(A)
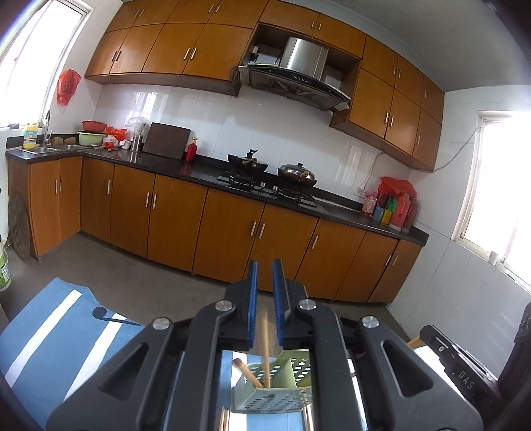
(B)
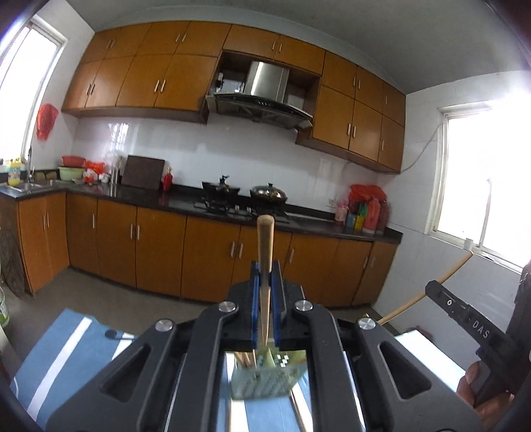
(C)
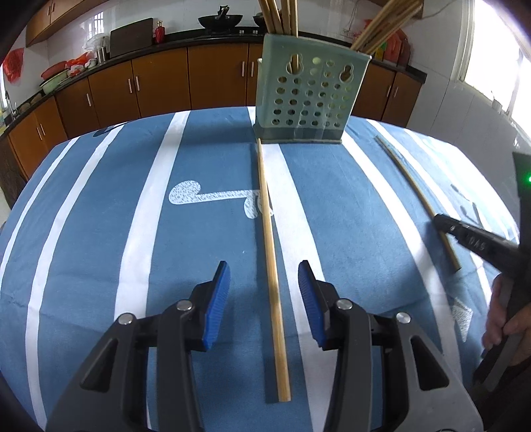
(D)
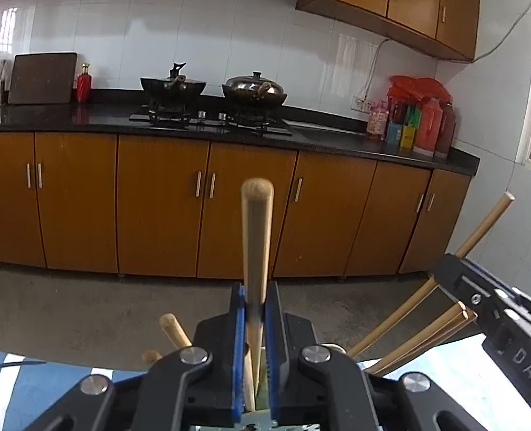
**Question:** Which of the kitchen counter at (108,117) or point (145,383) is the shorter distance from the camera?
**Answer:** point (145,383)

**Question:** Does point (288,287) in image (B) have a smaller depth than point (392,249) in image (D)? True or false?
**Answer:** true

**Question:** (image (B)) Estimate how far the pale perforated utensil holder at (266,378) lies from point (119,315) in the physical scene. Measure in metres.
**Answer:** 1.33 m

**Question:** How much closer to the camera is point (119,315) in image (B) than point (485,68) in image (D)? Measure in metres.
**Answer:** 0.48 m

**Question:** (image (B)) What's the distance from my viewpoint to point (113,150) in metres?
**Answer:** 1.55 m

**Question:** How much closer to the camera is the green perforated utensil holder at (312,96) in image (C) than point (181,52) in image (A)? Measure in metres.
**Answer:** 0.89 m

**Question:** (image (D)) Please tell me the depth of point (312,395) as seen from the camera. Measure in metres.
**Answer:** 0.07 m

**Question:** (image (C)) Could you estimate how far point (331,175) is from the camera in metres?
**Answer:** 0.22 m

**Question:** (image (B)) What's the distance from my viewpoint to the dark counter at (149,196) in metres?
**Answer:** 1.42 m

